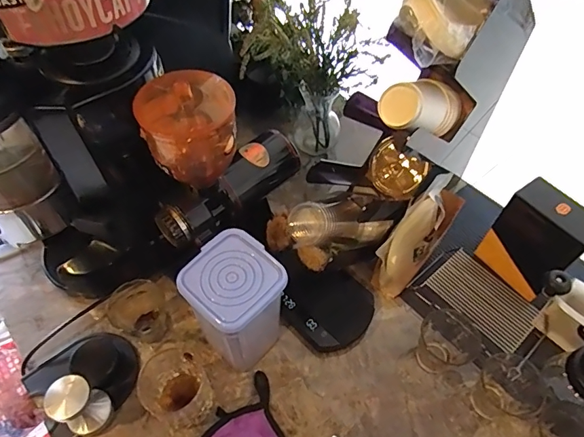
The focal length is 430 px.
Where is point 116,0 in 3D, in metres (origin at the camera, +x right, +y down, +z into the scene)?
(-0.163, -0.203, 0.396)

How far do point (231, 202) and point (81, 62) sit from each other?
0.793ft

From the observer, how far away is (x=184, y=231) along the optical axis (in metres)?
0.555

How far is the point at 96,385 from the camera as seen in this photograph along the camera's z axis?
58.0cm

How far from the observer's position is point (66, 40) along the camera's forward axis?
15.74 inches

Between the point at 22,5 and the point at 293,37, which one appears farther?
the point at 293,37

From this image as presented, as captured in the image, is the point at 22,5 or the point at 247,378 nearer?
the point at 22,5

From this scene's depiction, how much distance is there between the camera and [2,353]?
1210mm

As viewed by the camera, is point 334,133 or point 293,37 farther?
point 334,133

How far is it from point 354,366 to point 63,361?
0.422 metres

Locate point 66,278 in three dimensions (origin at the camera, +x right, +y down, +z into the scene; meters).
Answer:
(-0.333, 0.089, 0.631)

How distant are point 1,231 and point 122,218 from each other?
0.156 m

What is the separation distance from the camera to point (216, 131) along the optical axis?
433 millimetres

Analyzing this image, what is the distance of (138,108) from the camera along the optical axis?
0.456 meters

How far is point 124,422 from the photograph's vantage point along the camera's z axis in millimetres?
575

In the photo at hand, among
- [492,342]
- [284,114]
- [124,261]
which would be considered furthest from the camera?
[284,114]

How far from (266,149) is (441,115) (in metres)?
0.247

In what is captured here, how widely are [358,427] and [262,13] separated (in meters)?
0.693

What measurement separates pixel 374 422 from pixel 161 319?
34.2cm

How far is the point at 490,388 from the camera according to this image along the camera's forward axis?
23.80 inches

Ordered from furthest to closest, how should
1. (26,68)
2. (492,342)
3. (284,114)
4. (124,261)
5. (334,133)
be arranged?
(284,114) > (334,133) > (124,261) > (492,342) > (26,68)

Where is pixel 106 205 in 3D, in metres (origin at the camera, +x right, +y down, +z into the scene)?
(-0.249, -0.017, 0.572)

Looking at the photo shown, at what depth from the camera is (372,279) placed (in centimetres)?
70.6
